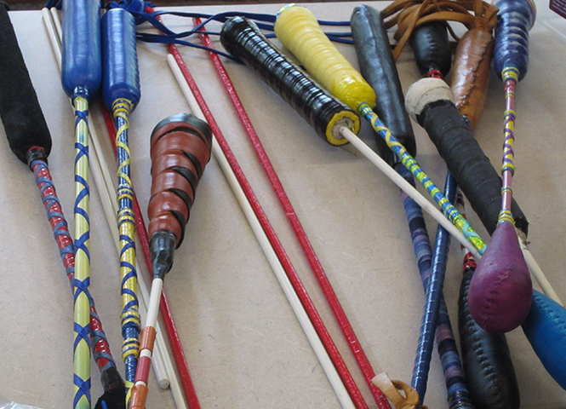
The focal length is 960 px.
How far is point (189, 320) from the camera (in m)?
0.739
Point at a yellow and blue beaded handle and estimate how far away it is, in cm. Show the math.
Position in the image: (122, 107)
Edges: (118, 8), (128, 397)
Size in the image = sqrt((128 - 118)^2 + (397 - 8)^2) = 389 px
Actual size ≈ 34.9 cm
Distance = focal length * actual size / size in the image = 960 * 34.9 / 389 = 86.1 cm
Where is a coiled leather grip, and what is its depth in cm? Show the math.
Position in the image: (176, 171)
Edges: (176, 246), (186, 115)
Size in the image = sqrt((186 - 176)^2 + (246 - 115)^2) = 131 px
Actual size ≈ 10.6 cm
Distance = focal length * actual size / size in the image = 960 * 10.6 / 131 = 77.7 cm
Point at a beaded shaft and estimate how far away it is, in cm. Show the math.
Position in the image: (128, 244)
Edges: (120, 99), (128, 393)
Size in the image = sqrt((128 - 120)^2 + (393 - 99)^2) = 294 px
Actual size ≈ 22.6 cm
Distance = focal length * actual size / size in the image = 960 * 22.6 / 294 = 73.8 cm
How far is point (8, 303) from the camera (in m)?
0.741
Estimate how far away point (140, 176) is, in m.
0.839
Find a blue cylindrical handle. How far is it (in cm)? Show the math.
Position in the image: (119, 58)
Edges: (111, 110), (117, 8)
Size in the image = sqrt((117 - 111)^2 + (110 - 8)^2) = 102 px
Actual size ≈ 9.4 cm
Distance = focal length * actual size / size in the image = 960 * 9.4 / 102 = 88.5 cm
